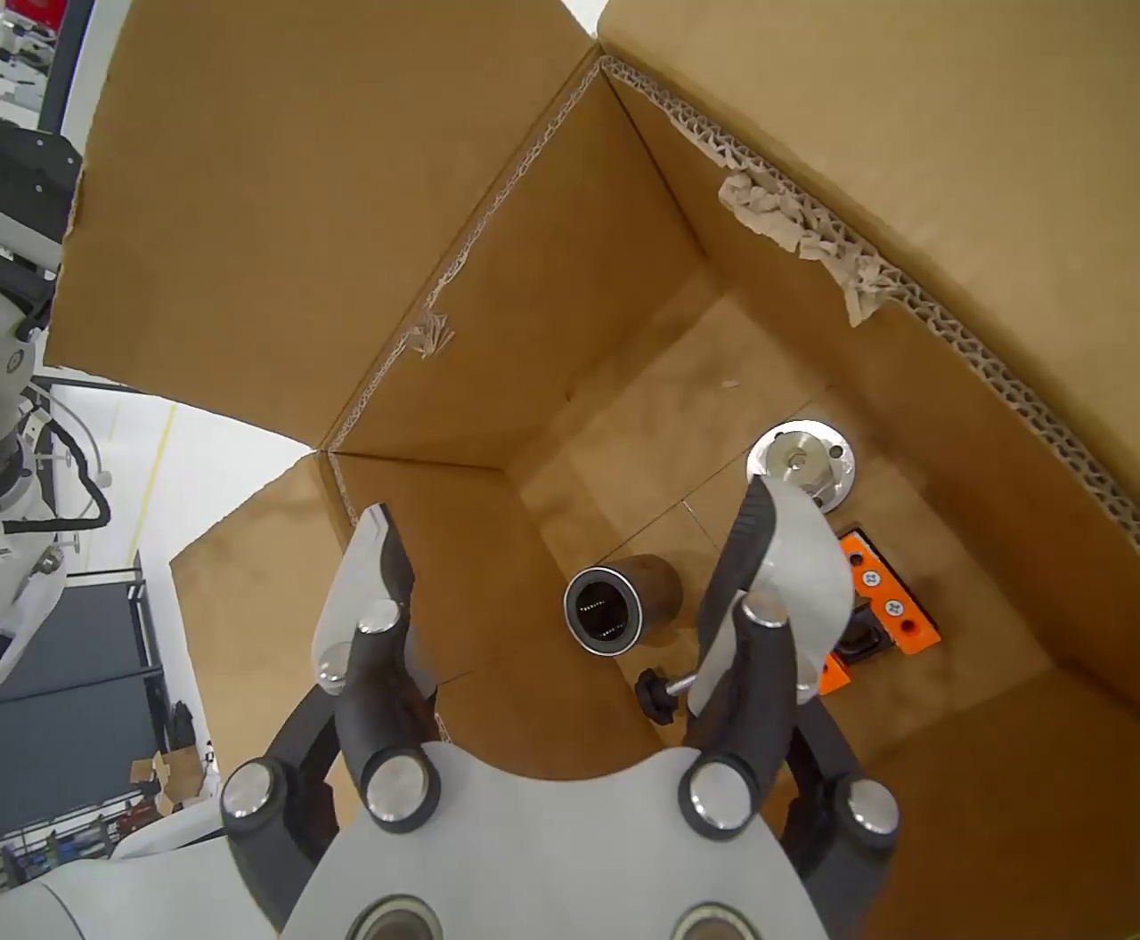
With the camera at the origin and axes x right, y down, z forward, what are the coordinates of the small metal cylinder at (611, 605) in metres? 0.028, 0.076, 0.246
